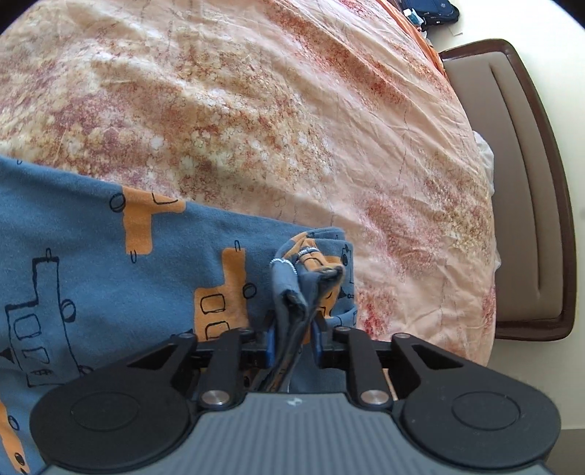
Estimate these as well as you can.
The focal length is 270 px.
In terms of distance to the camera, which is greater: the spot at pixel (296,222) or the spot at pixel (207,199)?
The spot at pixel (296,222)

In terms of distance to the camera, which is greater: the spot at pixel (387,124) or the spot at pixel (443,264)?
The spot at pixel (443,264)

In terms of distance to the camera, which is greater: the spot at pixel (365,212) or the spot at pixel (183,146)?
The spot at pixel (365,212)

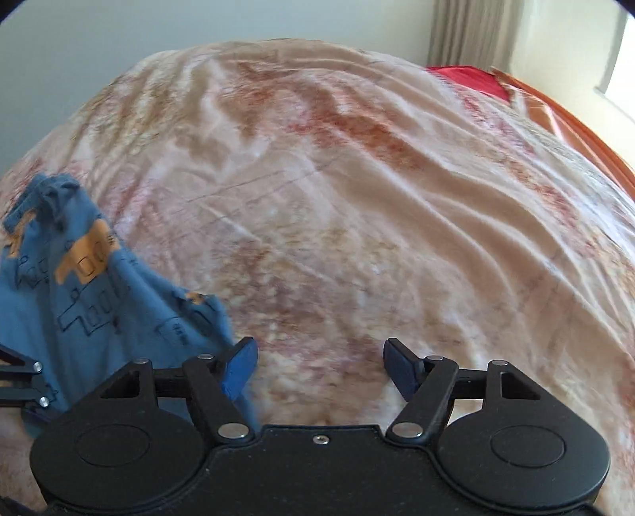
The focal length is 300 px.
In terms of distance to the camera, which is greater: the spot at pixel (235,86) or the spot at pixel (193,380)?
The spot at pixel (235,86)

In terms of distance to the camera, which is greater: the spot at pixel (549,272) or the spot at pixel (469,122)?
The spot at pixel (469,122)

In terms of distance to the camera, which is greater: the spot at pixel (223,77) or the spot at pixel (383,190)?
The spot at pixel (223,77)

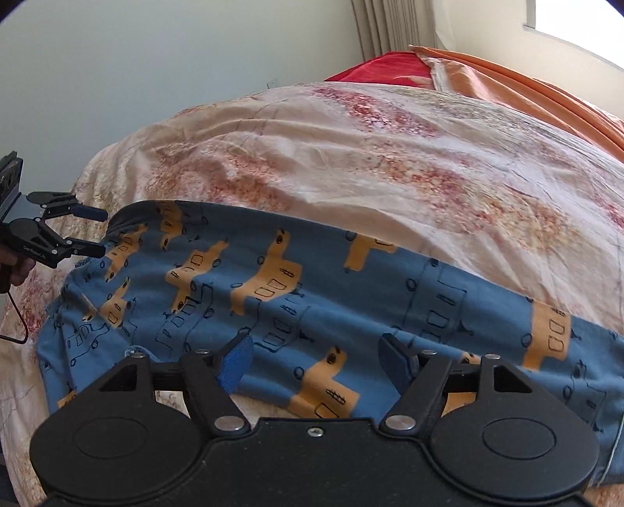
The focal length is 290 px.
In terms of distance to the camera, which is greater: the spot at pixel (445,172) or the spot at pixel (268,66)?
The spot at pixel (268,66)

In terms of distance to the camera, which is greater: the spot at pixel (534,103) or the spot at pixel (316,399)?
The spot at pixel (534,103)

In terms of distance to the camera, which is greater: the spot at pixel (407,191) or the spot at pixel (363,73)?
The spot at pixel (363,73)

